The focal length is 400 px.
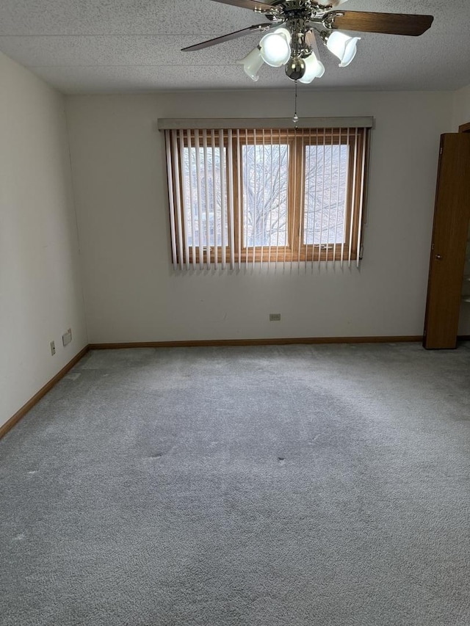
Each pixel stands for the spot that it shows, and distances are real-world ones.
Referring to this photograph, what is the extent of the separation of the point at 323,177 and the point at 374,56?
44.7 inches

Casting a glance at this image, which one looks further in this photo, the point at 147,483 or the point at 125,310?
the point at 125,310

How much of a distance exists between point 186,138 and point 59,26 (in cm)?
158

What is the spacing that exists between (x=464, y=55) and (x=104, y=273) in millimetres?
3543

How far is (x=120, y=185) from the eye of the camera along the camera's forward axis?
3918mm

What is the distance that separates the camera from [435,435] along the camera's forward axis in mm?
2539

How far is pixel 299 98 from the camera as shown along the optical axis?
3768 mm

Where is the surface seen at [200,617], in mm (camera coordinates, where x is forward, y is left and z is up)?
(1421, 124, -1081)

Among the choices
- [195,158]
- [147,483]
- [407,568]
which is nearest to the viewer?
[407,568]

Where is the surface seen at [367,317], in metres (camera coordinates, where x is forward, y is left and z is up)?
(4.29, -1.42, -0.05)

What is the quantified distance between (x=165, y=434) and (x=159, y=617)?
1227 mm

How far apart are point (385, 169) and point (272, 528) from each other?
11.4 ft

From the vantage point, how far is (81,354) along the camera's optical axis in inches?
159

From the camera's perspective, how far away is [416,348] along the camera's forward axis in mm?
4117

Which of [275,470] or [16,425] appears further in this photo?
[16,425]

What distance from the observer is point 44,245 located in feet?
10.8

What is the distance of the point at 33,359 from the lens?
121 inches

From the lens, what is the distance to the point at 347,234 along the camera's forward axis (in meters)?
4.02

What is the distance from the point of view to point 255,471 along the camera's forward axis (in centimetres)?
221

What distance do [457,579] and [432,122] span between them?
387 cm

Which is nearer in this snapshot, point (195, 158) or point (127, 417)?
point (127, 417)

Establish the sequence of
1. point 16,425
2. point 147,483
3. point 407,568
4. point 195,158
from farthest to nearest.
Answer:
point 195,158 > point 16,425 > point 147,483 > point 407,568

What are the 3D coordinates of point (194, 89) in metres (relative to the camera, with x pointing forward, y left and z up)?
(3.66, 0.37, 2.04)
